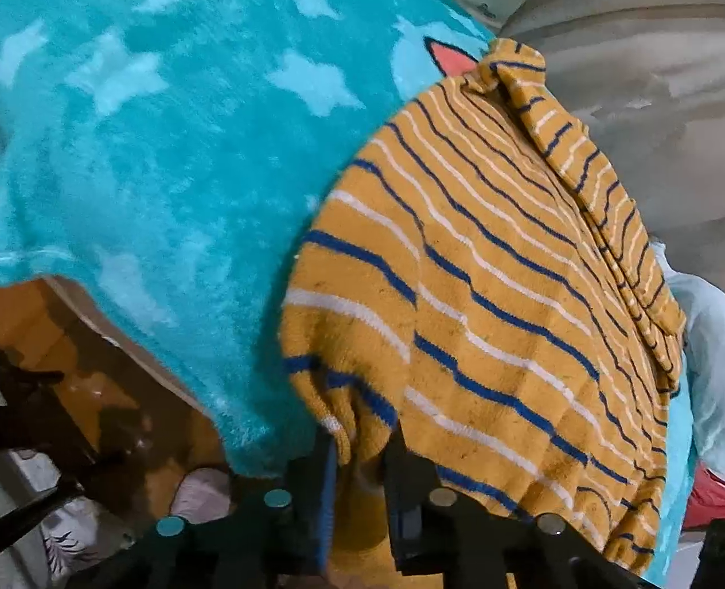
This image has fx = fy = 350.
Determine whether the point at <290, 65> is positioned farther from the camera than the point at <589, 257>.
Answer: No.
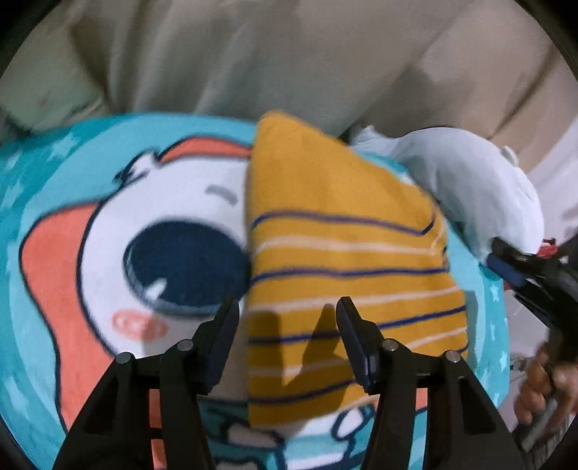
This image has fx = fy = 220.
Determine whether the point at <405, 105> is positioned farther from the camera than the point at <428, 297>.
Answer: Yes.
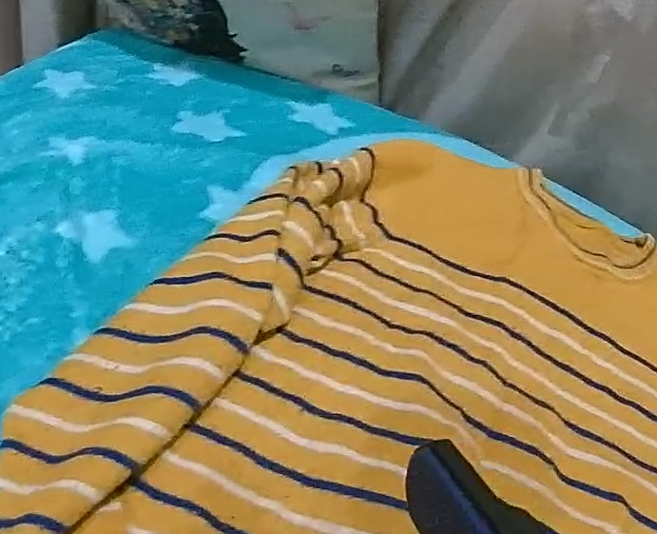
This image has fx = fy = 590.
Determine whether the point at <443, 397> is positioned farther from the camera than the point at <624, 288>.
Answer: No.
